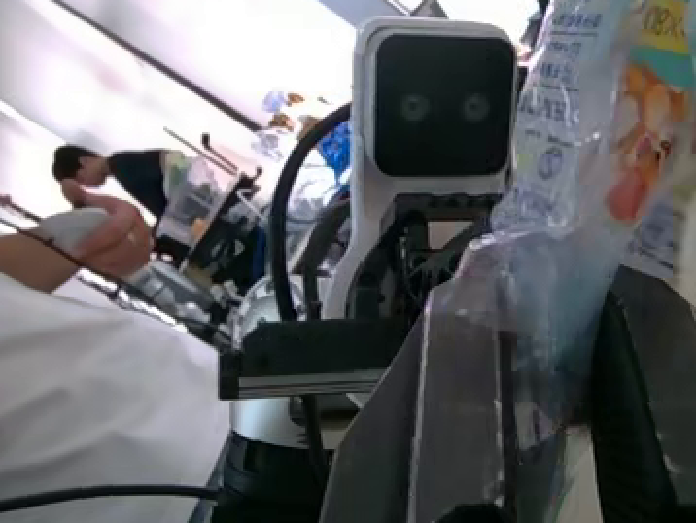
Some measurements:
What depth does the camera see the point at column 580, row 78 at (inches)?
It's about 3.1 inches away.
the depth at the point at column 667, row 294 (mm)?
That's 78 millimeters.
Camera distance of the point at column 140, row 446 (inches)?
The point at column 140, row 446 sits about 26.5 inches away.
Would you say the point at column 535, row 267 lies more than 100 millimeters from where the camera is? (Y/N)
N
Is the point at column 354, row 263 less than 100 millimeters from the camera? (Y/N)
N
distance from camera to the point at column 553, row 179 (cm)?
Depth: 7.8 centimeters.
